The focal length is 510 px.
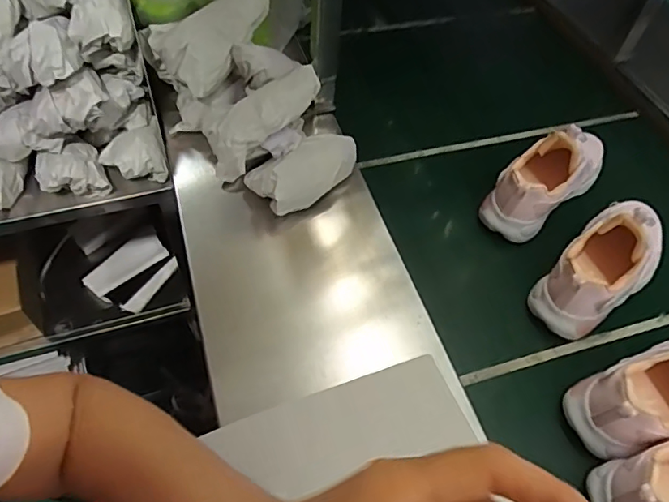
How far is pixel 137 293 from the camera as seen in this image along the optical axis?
970mm

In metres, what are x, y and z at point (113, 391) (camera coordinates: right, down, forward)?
(-0.155, 0.097, 0.362)

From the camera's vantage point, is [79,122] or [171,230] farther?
[171,230]

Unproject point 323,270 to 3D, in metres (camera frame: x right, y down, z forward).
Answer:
(-0.033, 0.045, 1.318)

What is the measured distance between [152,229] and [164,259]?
8.2 cm

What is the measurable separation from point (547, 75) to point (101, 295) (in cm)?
106.2

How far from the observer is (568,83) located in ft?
3.852

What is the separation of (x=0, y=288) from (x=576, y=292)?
83.5cm

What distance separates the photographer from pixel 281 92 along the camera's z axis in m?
0.580

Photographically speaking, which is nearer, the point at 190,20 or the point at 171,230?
the point at 190,20

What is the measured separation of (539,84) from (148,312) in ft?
3.255

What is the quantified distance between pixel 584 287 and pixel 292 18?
540 millimetres

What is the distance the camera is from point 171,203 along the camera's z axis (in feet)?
2.391

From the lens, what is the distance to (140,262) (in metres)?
0.993

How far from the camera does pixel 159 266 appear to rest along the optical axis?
99.7 centimetres

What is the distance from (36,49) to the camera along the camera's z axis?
589 mm

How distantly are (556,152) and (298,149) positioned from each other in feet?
1.107

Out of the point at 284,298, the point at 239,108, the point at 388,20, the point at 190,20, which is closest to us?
the point at 239,108

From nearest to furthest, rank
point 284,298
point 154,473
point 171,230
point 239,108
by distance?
point 154,473
point 239,108
point 171,230
point 284,298

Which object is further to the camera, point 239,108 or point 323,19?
point 323,19

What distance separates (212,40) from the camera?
638 millimetres

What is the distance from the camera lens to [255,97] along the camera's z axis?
57.8cm

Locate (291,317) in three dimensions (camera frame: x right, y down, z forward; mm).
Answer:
(-118, 170, 1370)
